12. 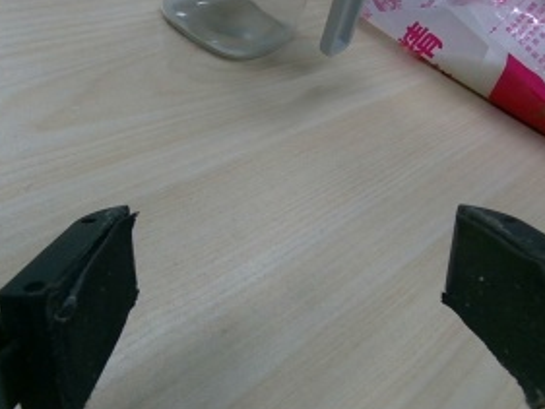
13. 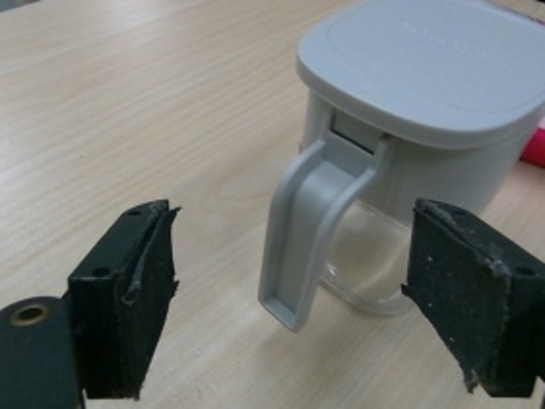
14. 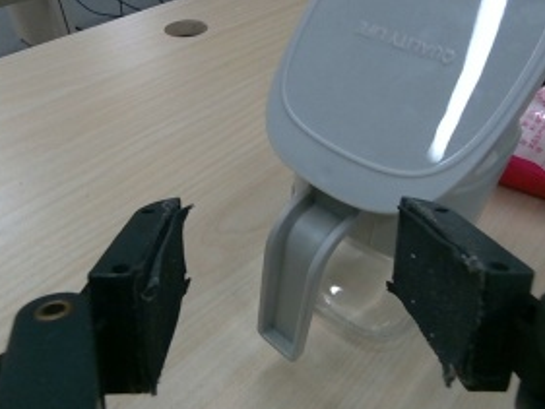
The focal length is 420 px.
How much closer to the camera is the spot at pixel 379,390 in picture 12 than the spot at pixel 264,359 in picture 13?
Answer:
4.0 cm
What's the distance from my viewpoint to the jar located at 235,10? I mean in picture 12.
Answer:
22.6 cm
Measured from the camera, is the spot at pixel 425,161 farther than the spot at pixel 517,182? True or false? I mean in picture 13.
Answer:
false
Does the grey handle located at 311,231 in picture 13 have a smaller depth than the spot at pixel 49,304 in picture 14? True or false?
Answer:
false
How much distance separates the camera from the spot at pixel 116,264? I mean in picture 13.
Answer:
7.2 cm
